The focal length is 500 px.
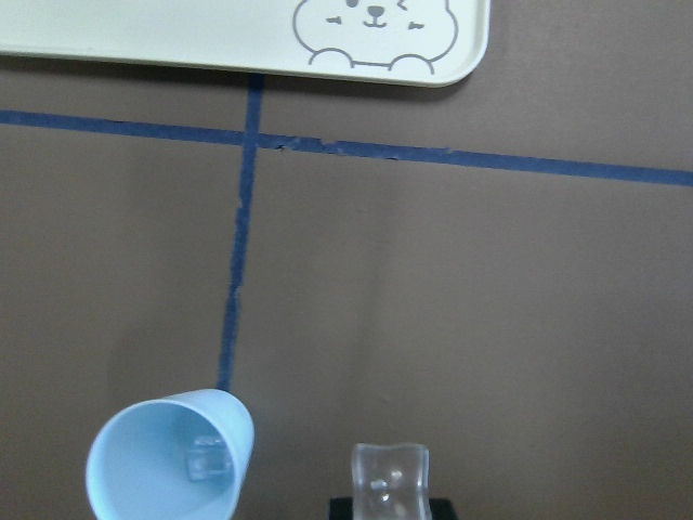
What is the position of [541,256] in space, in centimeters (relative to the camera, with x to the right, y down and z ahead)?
(12.9, -0.1, 33.4)

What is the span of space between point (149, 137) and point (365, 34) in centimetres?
16.5

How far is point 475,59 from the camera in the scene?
1.105 feet

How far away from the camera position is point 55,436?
1.101ft

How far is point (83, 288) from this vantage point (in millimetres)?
341

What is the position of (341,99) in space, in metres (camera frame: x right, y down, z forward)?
(-0.004, -0.109, 0.344)

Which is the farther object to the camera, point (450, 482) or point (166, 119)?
point (166, 119)

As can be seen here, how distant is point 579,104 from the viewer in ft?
1.11

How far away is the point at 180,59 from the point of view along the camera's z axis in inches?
13.66

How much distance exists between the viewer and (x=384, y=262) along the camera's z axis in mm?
336

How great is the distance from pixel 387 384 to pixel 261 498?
0.11 m

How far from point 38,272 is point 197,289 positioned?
0.11 m

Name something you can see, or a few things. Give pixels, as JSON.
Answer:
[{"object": "clear ice cube", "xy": [388, 476]}]

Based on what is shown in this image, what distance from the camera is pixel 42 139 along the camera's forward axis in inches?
13.73

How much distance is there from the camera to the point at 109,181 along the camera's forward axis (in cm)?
34.5

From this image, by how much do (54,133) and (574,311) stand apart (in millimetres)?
375
